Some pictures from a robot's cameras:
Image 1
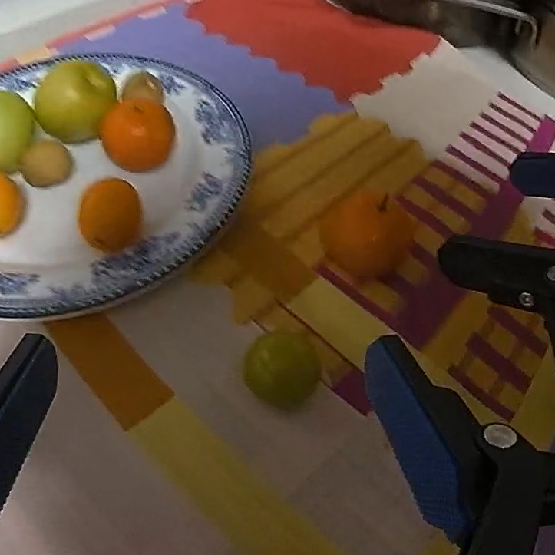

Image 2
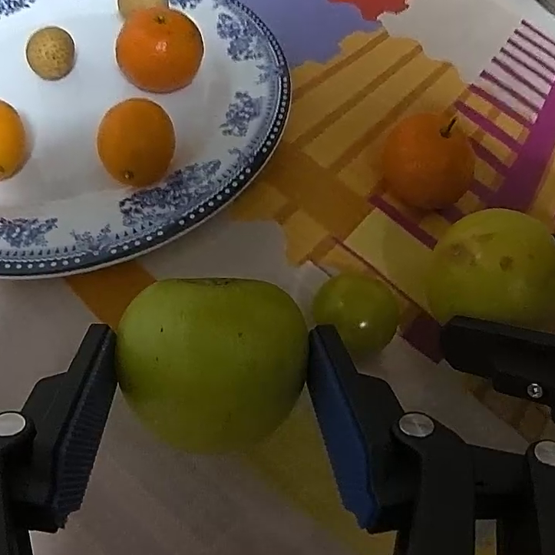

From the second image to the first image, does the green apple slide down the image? no
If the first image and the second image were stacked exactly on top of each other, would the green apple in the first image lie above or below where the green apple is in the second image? above
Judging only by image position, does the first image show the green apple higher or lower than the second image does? higher
